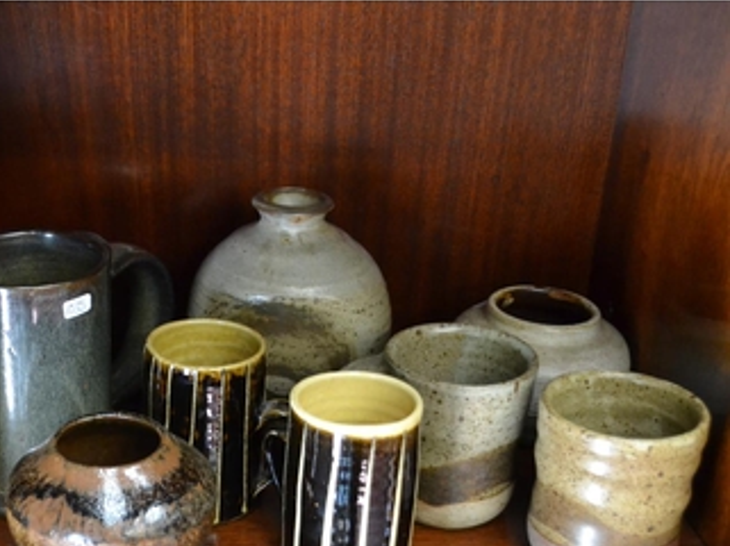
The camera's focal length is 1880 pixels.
Prompt: Judging by the image, how wide do you think the stoneware bottle near 296,287 is (cm)?
Response: 9.2 cm

Prompt: In the actual world, the stoneware bottle near 296,287 is how far from the speckled beaker near 612,476 (cm)?
Response: 19.6 cm

